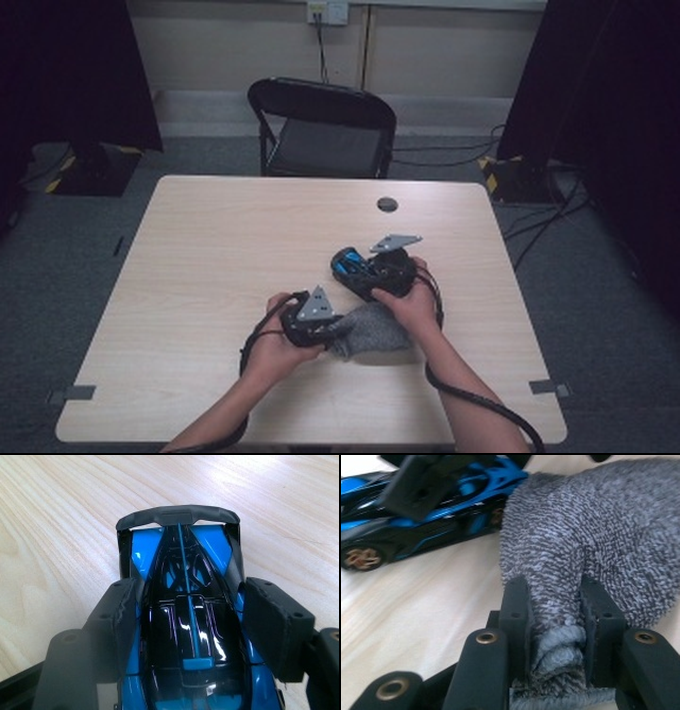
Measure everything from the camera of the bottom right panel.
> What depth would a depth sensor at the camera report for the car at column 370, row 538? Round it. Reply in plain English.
Approximately 15 centimetres.
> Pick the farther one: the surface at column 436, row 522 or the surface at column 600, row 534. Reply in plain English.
The surface at column 436, row 522.
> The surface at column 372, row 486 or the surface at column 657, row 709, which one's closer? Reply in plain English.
The closer one is the surface at column 657, row 709.
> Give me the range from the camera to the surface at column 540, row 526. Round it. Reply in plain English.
Approximately 11 centimetres.
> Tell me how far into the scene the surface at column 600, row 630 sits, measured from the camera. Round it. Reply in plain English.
Depth: 7 centimetres.
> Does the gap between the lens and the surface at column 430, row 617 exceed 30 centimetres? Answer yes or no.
No
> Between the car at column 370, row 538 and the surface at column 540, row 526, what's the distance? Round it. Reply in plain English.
It comes to 10 centimetres.
